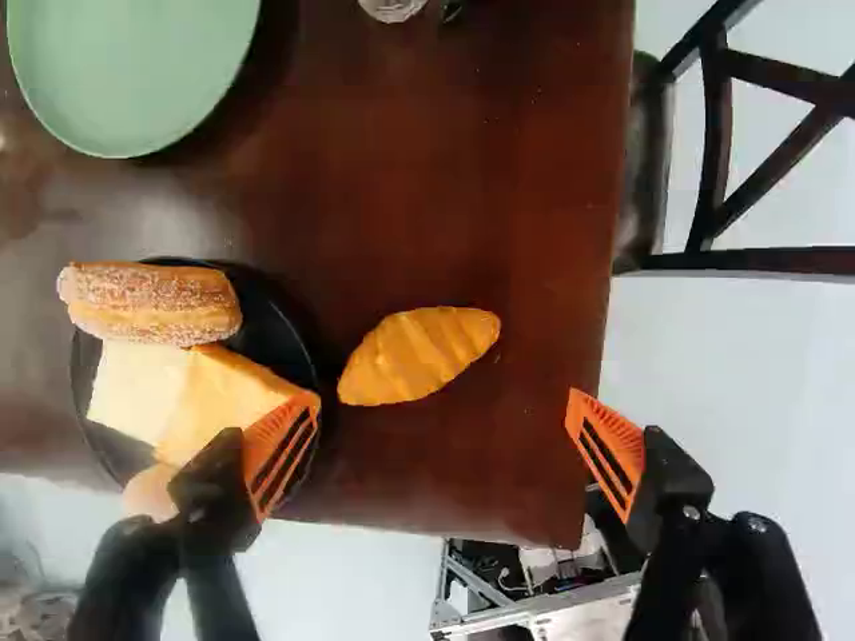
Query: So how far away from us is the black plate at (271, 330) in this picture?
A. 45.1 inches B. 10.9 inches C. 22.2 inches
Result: B
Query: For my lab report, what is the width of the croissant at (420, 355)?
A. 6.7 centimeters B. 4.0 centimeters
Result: A
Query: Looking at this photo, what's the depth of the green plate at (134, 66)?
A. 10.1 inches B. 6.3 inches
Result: A
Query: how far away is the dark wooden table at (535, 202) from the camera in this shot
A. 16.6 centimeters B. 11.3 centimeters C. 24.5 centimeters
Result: C
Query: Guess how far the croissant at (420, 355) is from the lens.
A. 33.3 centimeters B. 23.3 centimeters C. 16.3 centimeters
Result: B
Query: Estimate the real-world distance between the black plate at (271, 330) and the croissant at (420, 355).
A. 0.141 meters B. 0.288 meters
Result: A
